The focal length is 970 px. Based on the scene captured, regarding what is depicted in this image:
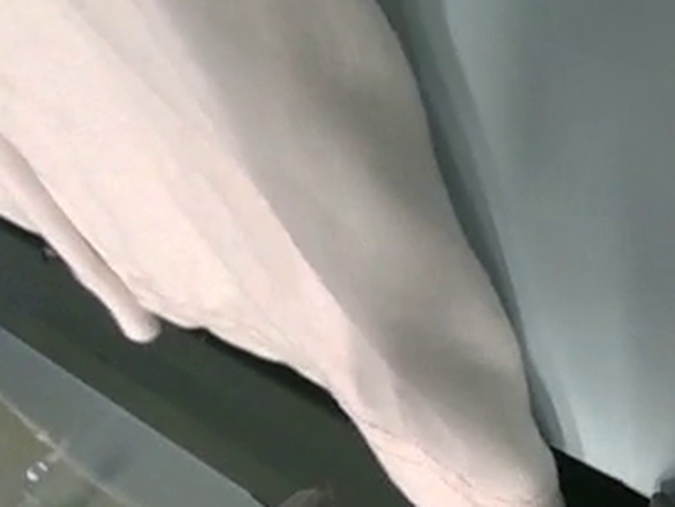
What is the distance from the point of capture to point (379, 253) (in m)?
0.13

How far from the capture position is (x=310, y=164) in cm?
12.0

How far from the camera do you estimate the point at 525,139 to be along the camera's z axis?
107 mm

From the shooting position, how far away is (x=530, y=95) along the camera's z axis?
10.2 centimetres

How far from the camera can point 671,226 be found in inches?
3.96

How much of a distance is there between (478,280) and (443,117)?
1.08 inches

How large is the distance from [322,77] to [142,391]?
262 millimetres

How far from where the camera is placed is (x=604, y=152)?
10.0 cm

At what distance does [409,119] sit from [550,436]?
0.222 feet

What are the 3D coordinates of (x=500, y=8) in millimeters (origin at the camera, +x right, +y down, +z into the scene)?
(16, -24, 97)

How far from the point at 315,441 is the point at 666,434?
13.6 cm

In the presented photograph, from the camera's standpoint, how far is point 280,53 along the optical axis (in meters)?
0.11

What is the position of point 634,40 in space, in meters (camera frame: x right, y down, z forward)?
(0.027, -0.020, 0.087)

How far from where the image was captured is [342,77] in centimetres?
11.2

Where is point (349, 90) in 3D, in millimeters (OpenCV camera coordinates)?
(1, -18, 112)

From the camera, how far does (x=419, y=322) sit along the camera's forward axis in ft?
0.44
